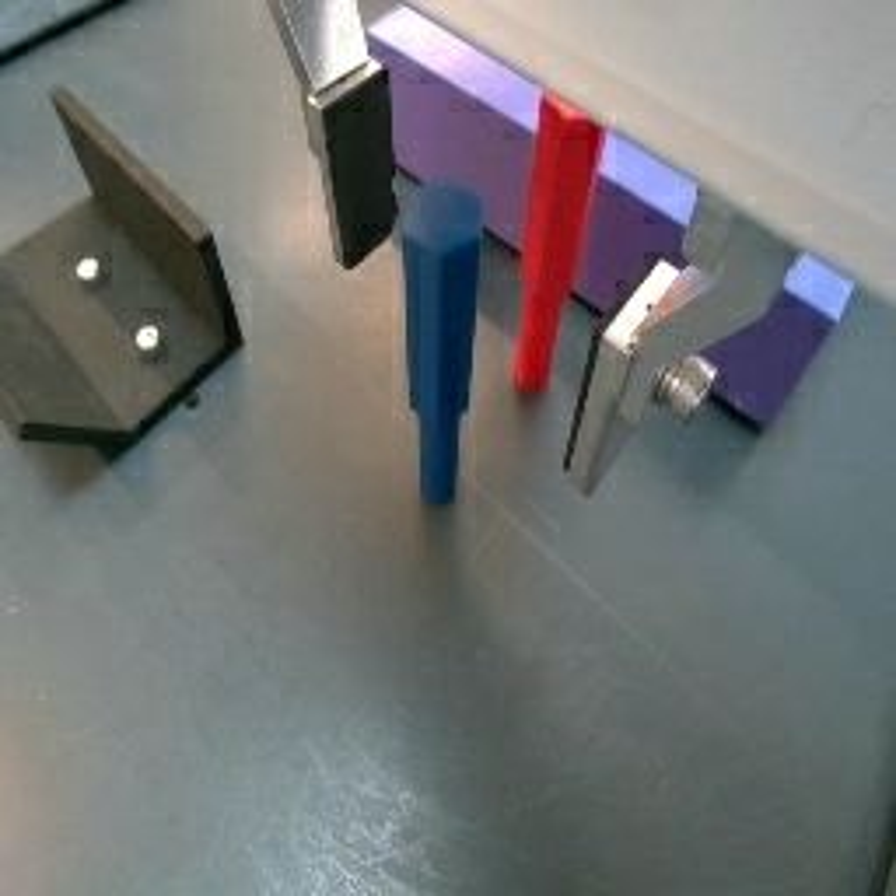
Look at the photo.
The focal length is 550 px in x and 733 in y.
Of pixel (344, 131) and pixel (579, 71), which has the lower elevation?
pixel (344, 131)
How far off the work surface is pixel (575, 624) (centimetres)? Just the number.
0.0
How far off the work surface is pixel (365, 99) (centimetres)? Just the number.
10.4
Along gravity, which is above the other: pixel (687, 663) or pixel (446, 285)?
pixel (446, 285)
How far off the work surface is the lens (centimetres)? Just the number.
18.8
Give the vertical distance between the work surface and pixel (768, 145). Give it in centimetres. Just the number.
15.3
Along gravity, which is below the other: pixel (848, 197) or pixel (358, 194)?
pixel (358, 194)
